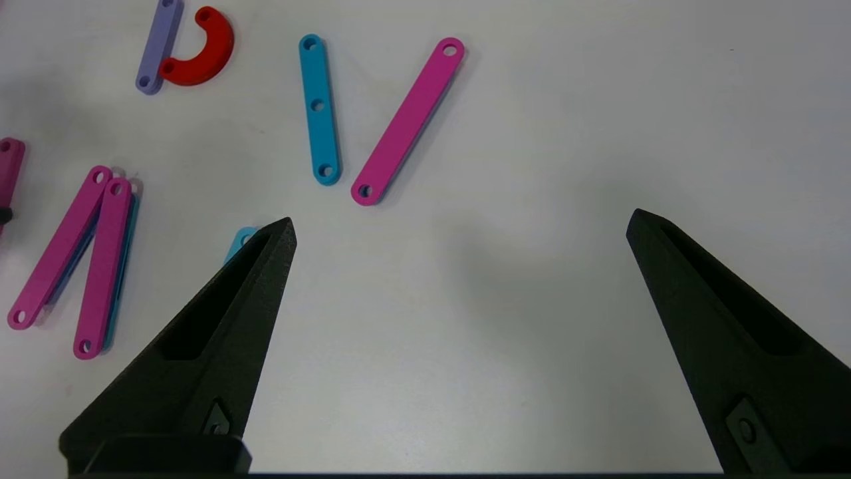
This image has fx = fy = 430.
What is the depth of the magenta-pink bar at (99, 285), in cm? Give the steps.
True size ~ 12.8 cm
Edge pixels: (86, 358), (121, 177)
Apparent size = sqrt((121 - 86)**2 + (358 - 177)**2) = 184 px
Depth = focal length * true size / apparent size = 430 * 12.8 / 184 = 29.9 cm
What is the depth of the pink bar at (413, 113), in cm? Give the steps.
True size ~ 13.0 cm
Edge pixels: (359, 204), (458, 40)
Apparent size = sqrt((458 - 359)**2 + (204 - 40)**2) = 192 px
Depth = focal length * true size / apparent size = 430 * 13.0 / 192 = 29.1 cm
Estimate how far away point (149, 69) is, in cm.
33.8
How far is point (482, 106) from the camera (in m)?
0.294
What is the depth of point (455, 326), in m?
0.266
